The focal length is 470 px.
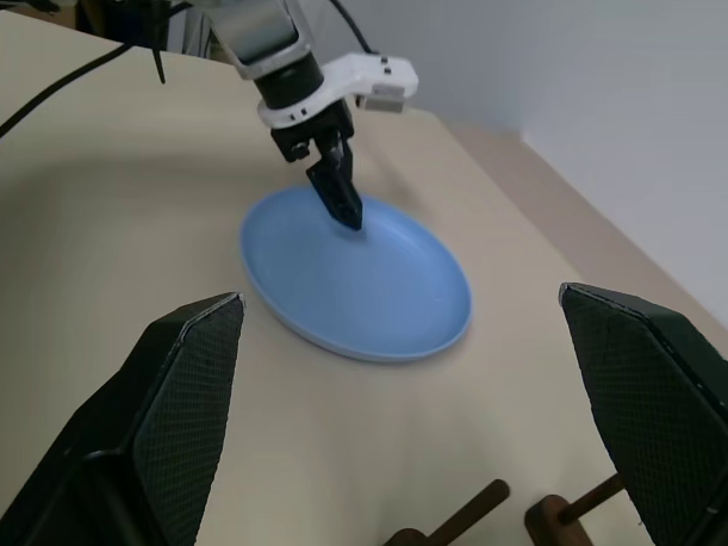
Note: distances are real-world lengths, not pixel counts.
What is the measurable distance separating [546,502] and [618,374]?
0.24m

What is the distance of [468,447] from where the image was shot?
0.30 metres

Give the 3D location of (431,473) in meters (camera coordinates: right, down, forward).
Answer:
(0.041, 0.120, 0.280)

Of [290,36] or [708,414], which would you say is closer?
[708,414]

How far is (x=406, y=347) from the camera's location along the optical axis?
339mm

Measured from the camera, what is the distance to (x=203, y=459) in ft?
0.25

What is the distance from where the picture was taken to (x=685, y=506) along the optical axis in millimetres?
65

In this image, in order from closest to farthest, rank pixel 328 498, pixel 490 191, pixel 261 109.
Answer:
pixel 328 498 → pixel 261 109 → pixel 490 191

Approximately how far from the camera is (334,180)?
1.270 feet

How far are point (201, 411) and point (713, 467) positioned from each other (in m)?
0.07

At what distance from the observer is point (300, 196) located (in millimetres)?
414

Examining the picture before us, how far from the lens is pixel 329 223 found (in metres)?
0.42

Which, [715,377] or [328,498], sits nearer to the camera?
[715,377]

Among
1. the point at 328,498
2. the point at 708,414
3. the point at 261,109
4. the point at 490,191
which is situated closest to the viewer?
the point at 708,414

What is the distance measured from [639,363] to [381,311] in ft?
0.96

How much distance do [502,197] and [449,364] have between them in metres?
0.34

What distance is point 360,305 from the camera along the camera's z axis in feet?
1.18

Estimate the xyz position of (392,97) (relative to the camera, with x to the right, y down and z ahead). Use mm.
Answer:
(23, -141, 377)

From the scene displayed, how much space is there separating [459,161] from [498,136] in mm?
200

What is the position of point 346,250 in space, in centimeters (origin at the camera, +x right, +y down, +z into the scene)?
(-1.5, -1.9, 40.5)

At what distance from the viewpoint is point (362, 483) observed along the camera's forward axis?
261 millimetres

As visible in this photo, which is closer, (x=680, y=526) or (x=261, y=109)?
(x=680, y=526)

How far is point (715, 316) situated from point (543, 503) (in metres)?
0.46
